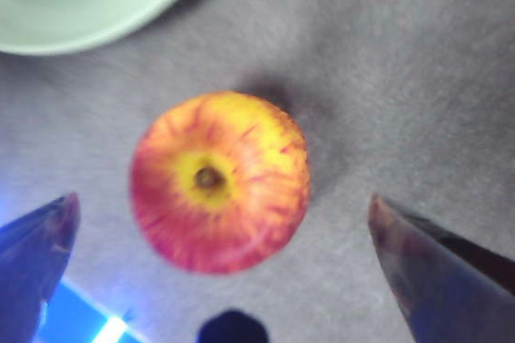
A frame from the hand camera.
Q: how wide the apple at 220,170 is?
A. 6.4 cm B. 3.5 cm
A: A
